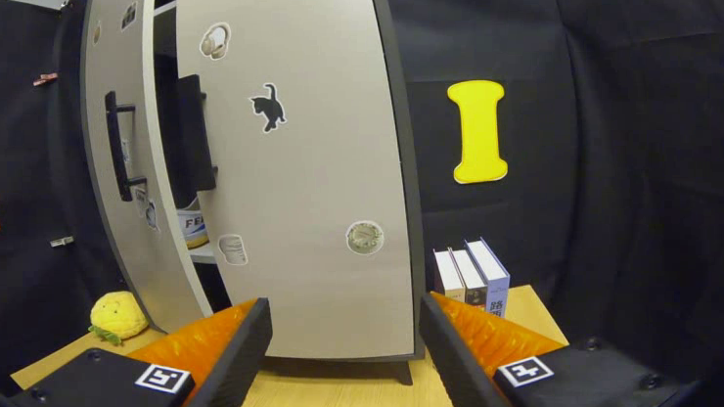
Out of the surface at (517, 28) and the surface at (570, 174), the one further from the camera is the surface at (570, 174).
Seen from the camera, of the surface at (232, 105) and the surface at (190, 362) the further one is the surface at (232, 105).
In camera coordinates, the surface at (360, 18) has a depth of 289 millimeters.
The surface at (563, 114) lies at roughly 783 millimeters from the camera.
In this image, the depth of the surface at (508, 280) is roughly 439 millimeters.
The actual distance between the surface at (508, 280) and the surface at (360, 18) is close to 459 millimeters.
